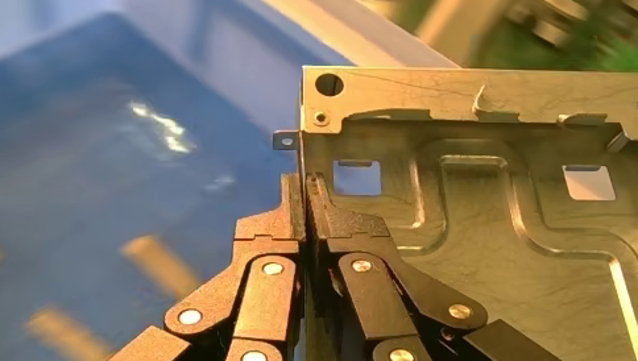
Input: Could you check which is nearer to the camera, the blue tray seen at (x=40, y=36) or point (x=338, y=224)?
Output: point (x=338, y=224)
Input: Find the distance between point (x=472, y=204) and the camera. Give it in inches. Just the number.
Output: 7.0
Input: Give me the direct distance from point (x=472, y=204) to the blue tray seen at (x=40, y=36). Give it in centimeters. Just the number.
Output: 29.9
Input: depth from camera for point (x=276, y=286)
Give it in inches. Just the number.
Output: 4.3
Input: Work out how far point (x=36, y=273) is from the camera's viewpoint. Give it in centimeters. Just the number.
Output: 26.3
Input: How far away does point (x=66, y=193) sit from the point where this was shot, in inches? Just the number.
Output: 11.5
